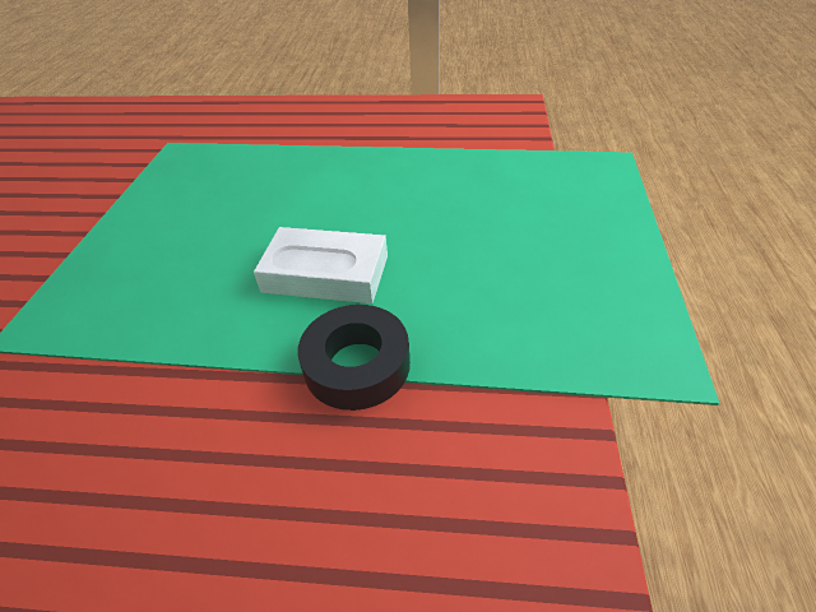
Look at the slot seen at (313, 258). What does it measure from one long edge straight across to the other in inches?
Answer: 0.9
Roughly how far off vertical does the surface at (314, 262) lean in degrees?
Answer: 90
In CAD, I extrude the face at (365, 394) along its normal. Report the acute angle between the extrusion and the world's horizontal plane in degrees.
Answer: 1
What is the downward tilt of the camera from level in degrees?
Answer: 46
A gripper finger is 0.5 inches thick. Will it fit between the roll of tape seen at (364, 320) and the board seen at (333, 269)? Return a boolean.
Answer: True
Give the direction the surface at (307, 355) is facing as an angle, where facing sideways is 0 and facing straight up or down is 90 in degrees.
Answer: 90
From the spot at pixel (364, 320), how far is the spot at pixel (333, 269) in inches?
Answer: 2.2
